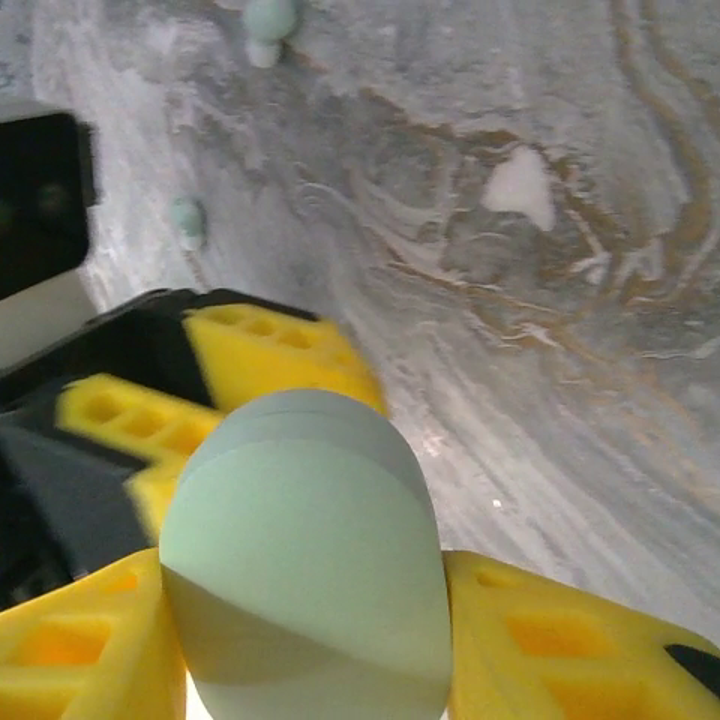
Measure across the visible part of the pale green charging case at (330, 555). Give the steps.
Actual size ~ 3.8 cm
Edges: (161, 555), (440, 555)
Size in pixels = 440 - 161 = 279 px
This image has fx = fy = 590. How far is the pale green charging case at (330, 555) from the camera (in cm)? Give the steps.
Distance = focal length * actual size / size in pixels = 590 * 3.8 / 279 = 8.0 cm
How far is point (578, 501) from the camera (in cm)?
15.3
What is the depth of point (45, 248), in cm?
15.3
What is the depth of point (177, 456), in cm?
11.8
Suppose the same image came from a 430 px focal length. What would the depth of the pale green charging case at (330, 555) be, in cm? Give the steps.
Distance = focal length * actual size / size in pixels = 430 * 3.8 / 279 = 5.9 cm
